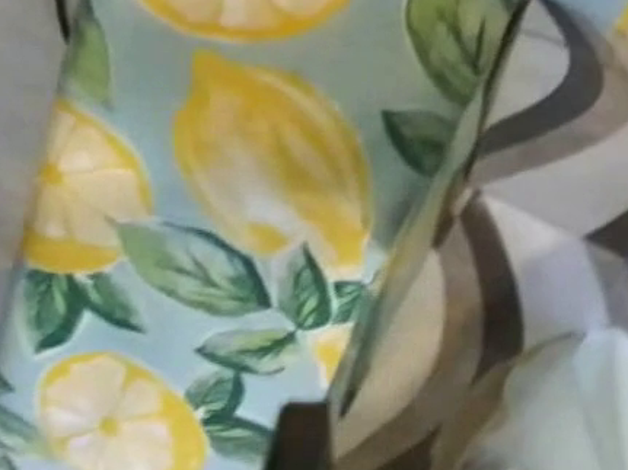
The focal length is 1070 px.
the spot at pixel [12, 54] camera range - 52.4in.
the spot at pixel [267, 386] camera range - 16.8in.
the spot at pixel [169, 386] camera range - 17.3in.
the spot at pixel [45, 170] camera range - 15.8in.
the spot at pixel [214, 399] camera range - 17.3in.
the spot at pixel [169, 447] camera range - 18.1in.
